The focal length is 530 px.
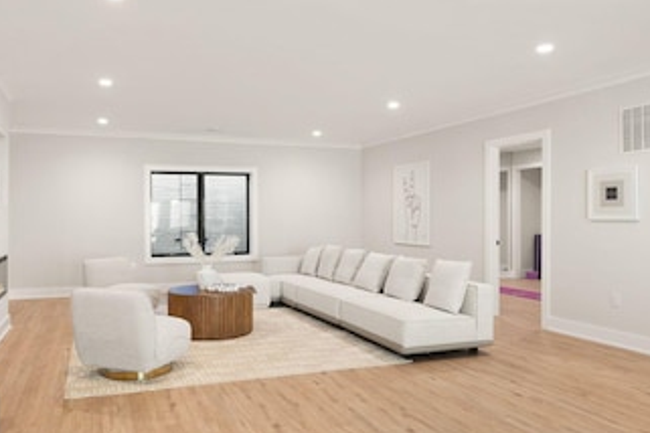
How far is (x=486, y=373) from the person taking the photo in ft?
14.7

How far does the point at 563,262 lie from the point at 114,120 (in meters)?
5.84

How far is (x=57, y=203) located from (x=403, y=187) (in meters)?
5.38

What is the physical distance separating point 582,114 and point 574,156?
1.46ft

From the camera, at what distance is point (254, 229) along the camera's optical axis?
9.06 metres

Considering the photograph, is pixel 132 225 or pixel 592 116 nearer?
pixel 592 116

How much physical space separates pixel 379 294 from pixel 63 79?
3.99 m

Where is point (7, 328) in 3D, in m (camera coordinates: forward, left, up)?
(5.48, 3.50, -1.23)

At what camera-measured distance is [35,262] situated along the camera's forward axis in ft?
24.8

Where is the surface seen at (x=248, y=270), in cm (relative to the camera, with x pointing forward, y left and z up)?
(902, 137, -92)

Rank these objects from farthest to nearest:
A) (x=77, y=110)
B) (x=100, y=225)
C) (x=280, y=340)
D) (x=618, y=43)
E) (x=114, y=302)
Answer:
1. (x=100, y=225)
2. (x=77, y=110)
3. (x=280, y=340)
4. (x=618, y=43)
5. (x=114, y=302)

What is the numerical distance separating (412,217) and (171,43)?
210 inches

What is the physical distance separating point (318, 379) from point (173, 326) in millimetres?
1215

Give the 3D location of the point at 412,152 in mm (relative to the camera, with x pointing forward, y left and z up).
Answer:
(8575, -1298, 1003)

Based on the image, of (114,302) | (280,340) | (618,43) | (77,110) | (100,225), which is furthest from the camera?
(100,225)

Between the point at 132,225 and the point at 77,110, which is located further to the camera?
the point at 132,225

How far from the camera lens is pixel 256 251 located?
358 inches

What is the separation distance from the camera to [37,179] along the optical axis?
751cm

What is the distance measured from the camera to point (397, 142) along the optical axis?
29.4 feet

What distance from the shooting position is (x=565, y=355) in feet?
16.9

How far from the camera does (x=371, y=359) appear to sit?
15.7ft

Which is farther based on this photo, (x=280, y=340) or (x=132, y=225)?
(x=132, y=225)

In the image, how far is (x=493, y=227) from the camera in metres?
7.12
